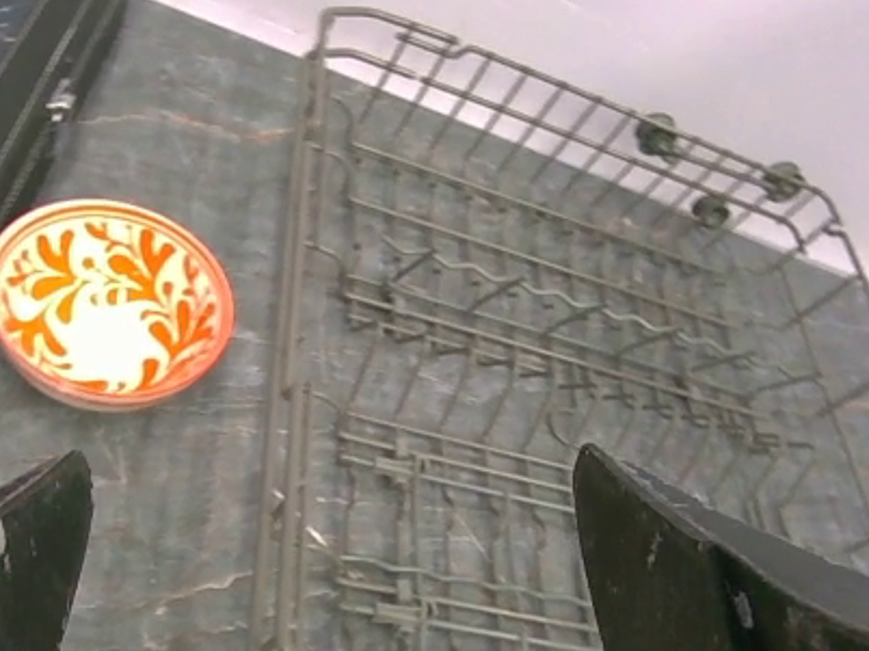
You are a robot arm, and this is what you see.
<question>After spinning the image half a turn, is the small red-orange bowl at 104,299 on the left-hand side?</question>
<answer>no</answer>
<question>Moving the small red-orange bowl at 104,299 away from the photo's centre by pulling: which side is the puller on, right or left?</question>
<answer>left</answer>
